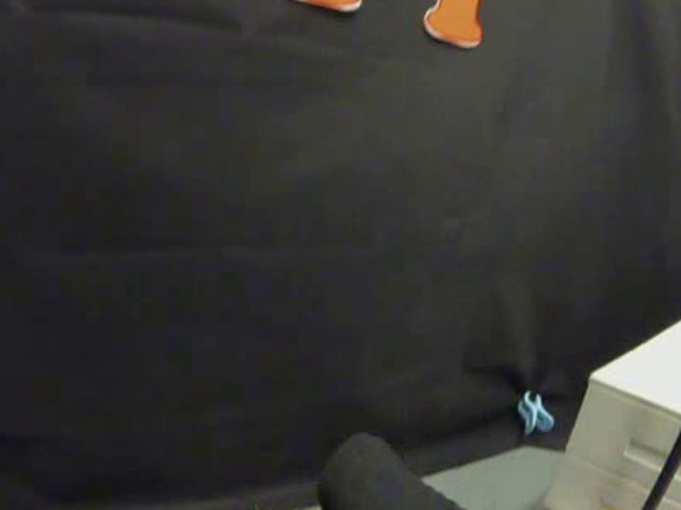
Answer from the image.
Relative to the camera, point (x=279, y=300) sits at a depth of 92.3 centimeters.
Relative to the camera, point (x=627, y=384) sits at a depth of 63.8 centimeters.
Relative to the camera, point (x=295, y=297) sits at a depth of 93.7 centimeters.
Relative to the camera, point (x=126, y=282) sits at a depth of 79.3 centimeters.
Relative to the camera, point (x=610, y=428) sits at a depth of 64.2 centimeters.
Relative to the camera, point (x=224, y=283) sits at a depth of 87.1 centimeters.
